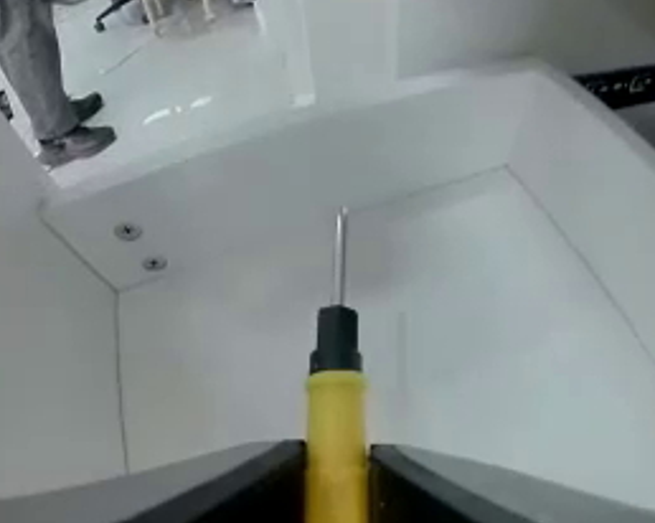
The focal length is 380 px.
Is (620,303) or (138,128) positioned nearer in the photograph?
(620,303)

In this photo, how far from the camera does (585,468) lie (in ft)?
0.48

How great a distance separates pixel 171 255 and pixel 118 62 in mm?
1926

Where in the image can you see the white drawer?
(554, 356)

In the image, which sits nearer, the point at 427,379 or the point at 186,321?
the point at 427,379

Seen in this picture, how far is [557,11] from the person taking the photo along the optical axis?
0.594 feet

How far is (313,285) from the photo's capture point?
216 millimetres

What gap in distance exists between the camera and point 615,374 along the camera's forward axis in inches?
6.61

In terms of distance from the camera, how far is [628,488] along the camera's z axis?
13.8 cm

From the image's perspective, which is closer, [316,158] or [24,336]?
[24,336]

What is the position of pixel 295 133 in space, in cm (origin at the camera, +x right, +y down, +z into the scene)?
(-1.6, -6.5, 18.8)

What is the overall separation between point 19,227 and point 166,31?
2.07 meters

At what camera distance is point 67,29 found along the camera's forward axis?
197.3 centimetres

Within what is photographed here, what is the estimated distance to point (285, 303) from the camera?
212 millimetres

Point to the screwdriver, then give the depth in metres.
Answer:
(338, 509), 0.099 metres

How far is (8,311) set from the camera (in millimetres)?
139

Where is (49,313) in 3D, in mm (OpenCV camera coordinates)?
(-136, 25, 164)

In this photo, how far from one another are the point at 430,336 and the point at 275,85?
1396 millimetres
